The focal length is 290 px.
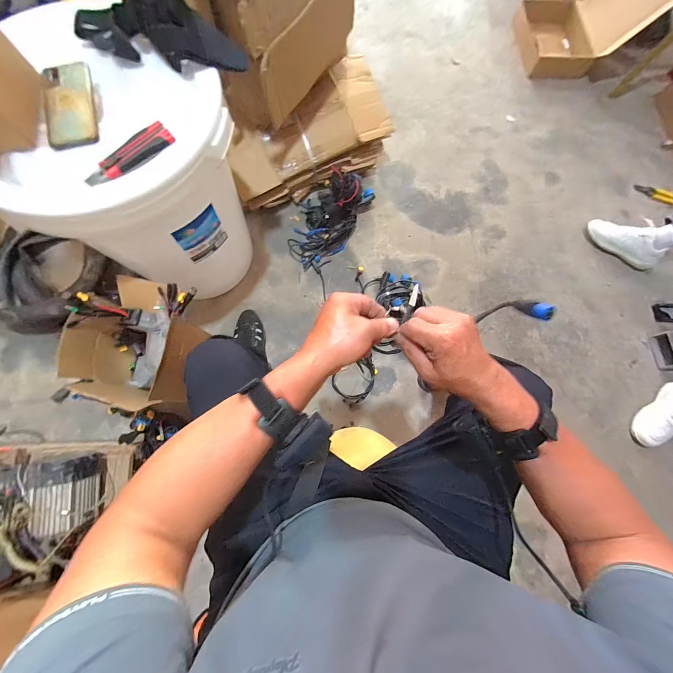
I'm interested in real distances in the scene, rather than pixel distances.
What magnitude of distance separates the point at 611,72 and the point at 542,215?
853 millimetres

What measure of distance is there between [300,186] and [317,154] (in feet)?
0.381

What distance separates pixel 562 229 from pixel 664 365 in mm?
549

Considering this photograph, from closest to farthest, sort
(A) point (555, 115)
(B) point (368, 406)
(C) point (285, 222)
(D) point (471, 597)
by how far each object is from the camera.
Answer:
1. (D) point (471, 597)
2. (B) point (368, 406)
3. (C) point (285, 222)
4. (A) point (555, 115)

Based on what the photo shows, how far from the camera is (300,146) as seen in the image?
0.936m

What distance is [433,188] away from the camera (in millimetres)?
1078

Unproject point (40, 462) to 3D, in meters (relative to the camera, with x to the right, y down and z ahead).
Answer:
(-0.663, 0.281, 0.647)

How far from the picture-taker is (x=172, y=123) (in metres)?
0.489

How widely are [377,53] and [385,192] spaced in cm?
69.2

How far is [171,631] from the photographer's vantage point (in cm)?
17.8

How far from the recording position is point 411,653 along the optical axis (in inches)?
6.88

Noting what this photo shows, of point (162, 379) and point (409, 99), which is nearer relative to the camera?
point (162, 379)

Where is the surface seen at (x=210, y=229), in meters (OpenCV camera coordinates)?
(-0.295, -0.249, 0.676)

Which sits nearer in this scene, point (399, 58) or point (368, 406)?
point (368, 406)

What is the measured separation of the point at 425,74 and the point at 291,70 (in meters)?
0.812

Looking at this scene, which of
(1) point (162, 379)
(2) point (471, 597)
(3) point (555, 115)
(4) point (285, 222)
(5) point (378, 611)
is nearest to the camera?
(5) point (378, 611)

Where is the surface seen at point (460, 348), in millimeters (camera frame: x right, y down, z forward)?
(133, 13, 311)

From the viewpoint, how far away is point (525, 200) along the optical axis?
109.7cm

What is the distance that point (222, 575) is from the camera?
0.409 meters

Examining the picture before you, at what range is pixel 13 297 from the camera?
2.925 ft

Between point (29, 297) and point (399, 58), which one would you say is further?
point (399, 58)

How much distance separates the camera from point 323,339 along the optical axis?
30.8cm

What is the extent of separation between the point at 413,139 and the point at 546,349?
0.910 m
